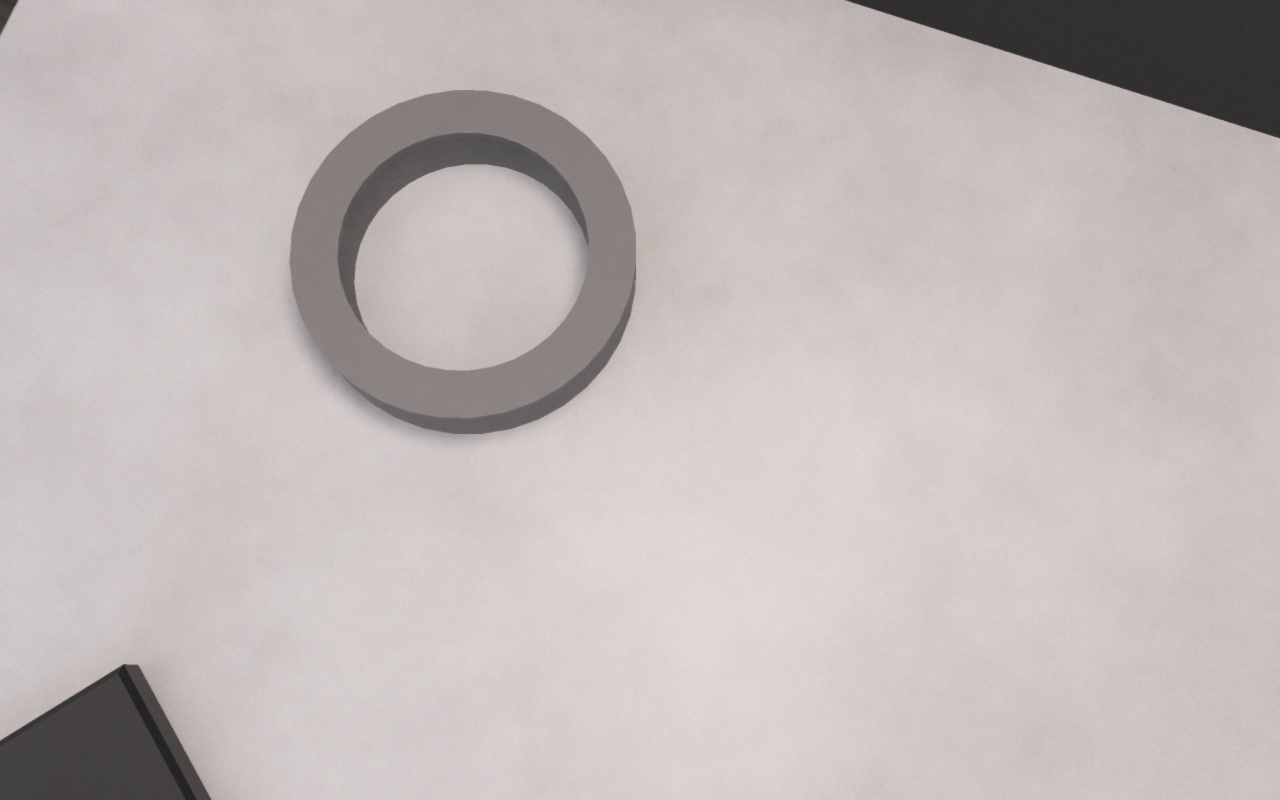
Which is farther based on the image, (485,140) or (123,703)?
(485,140)

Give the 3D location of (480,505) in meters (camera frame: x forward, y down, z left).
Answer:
(0.384, 0.032, 0.049)

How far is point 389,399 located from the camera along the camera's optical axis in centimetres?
36.6

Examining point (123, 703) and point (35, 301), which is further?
point (35, 301)

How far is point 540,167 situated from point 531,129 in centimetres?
1.3

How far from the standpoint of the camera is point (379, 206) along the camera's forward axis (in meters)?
0.403

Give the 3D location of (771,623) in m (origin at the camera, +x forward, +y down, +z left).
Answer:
(0.376, 0.068, -0.040)

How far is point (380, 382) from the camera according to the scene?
0.367 m

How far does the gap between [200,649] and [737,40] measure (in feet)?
0.852

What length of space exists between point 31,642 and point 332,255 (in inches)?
5.78

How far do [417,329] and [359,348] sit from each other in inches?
1.18

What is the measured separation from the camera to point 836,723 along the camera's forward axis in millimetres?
370

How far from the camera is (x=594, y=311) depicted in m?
0.373

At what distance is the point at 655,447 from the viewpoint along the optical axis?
1.274ft

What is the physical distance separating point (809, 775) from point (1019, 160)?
20.8 cm

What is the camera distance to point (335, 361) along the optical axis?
36.9 centimetres

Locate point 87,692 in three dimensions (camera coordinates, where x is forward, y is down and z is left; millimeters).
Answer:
(355, 83, 158)

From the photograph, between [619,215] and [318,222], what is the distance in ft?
0.300

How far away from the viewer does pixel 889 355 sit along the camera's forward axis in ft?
1.297

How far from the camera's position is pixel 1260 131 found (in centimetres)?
41.3
